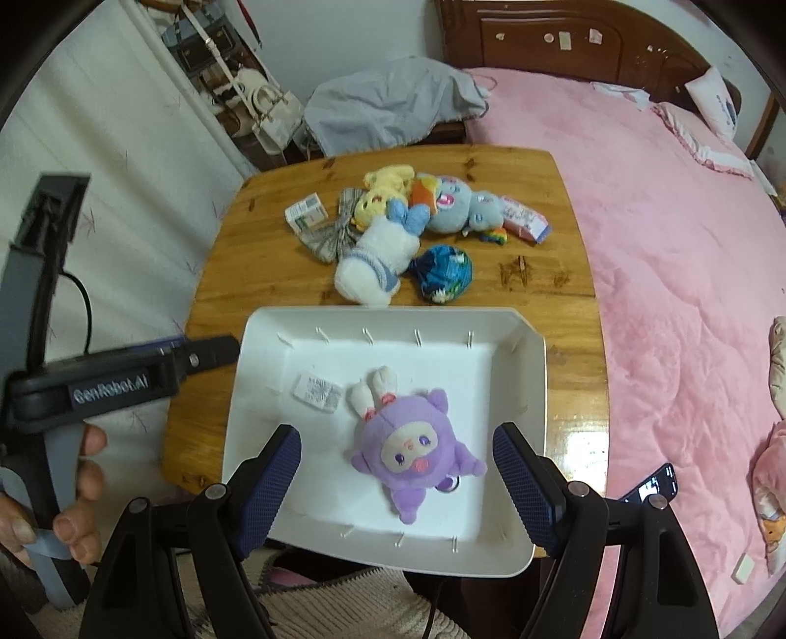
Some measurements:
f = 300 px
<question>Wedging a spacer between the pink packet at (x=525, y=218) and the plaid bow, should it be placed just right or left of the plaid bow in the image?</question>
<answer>right</answer>
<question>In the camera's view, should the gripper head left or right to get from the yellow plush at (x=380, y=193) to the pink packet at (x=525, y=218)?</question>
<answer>right</answer>
